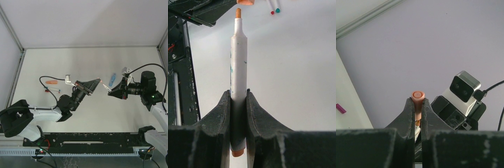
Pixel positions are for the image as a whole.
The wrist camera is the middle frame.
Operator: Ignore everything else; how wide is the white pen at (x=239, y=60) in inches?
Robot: 0.5
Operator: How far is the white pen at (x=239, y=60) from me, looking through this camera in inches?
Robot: 4.6
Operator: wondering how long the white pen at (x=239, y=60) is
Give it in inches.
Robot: 4.2
